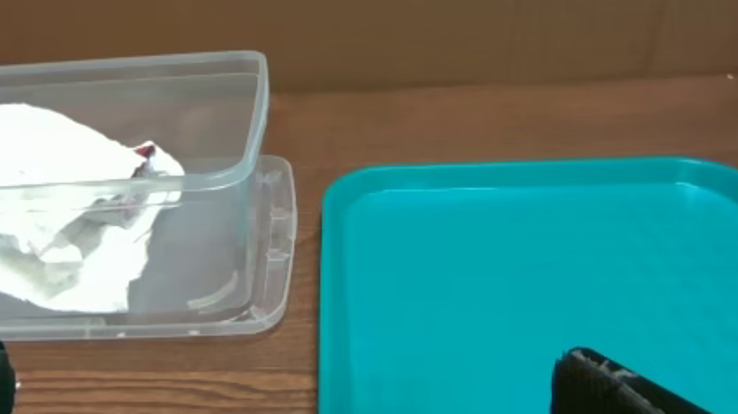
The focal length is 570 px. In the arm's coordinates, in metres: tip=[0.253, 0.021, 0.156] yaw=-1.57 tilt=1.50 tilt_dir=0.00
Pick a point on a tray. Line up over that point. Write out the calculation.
Tray: at (644, 258)
Where the gripper would land: below the picture
Error right in the picture ≈ 0.214 m
Error up in the picture ≈ 0.209 m
Picture right, in the arm's axes = (cos(yaw), sin(yaw)) = (cos(-1.57), sin(-1.57)) = (0.001, -1.000)
Picture up, in the arm's axes = (-sin(yaw), cos(yaw)) = (1.000, 0.001)
Move = error right · picture right + error up · picture up = 0.214 · (0.001, -1.000) + 0.209 · (1.000, 0.001) = (0.209, -0.214) m
Target = tip + move = (0.253, 0.021) + (0.209, -0.214) = (0.462, -0.193) m
Length of the move = √(0.209² + (-0.214)²) = 0.299 m
Lined up before moving (within 0.02 m)? 0.299 ≥ 0.02, so no
